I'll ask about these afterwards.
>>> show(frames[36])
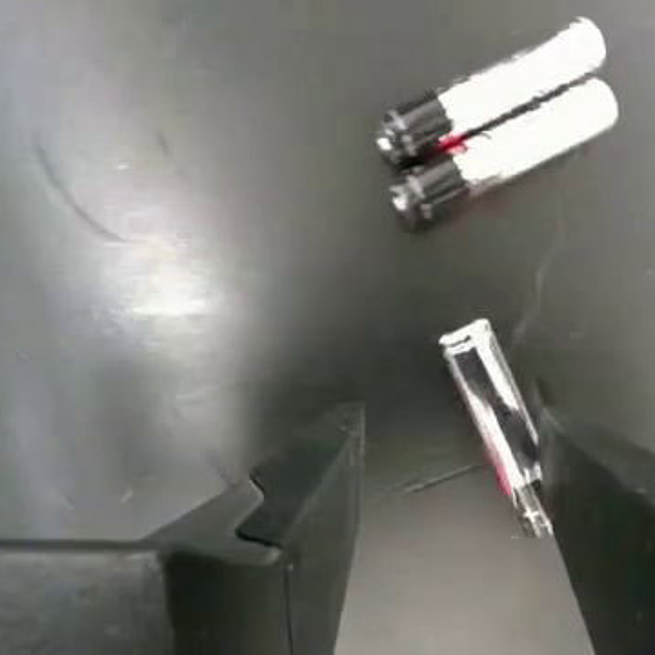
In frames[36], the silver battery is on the right.
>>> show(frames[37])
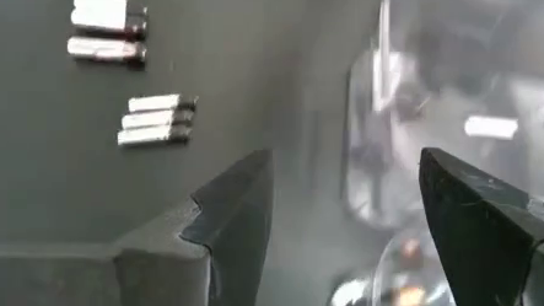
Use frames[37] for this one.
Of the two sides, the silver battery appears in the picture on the left.
